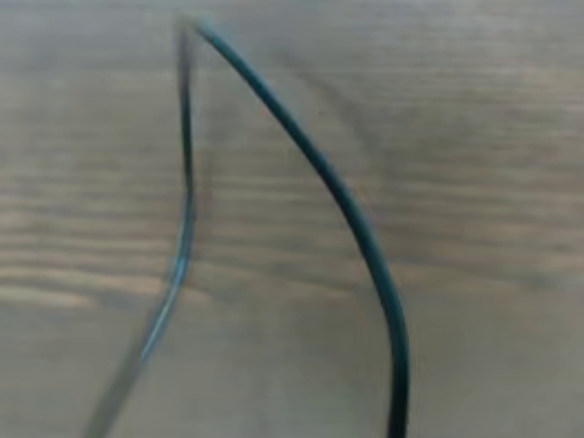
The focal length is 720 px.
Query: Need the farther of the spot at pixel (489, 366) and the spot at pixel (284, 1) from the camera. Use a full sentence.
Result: Between the spot at pixel (284, 1) and the spot at pixel (489, 366), the one that lies farther from the camera is the spot at pixel (284, 1).
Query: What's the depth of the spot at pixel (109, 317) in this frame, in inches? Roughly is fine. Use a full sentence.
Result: Seen from the camera, the spot at pixel (109, 317) lies at a depth of 15 inches.
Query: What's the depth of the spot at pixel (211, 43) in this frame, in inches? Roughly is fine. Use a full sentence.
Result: Judging by eye, the spot at pixel (211, 43) is 18 inches from the camera.
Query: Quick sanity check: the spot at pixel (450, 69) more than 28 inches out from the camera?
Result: no
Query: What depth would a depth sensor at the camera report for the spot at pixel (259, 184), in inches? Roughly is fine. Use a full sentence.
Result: Seen from the camera, the spot at pixel (259, 184) lies at a depth of 16 inches.
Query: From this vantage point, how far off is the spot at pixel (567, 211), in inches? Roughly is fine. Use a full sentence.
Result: From where the picture was taken, the spot at pixel (567, 211) is about 15 inches away.
